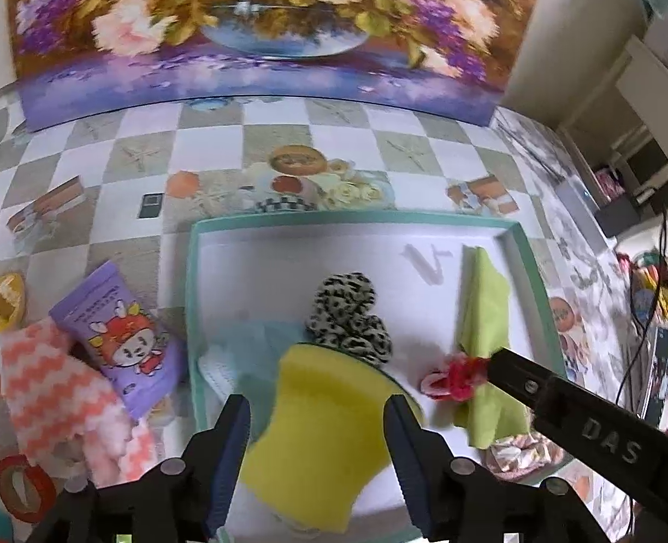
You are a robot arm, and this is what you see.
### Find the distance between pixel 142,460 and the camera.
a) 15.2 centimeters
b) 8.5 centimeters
a

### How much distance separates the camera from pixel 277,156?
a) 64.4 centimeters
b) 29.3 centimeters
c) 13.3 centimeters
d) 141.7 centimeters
b

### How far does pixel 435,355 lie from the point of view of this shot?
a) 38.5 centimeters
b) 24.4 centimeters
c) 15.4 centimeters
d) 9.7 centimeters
b

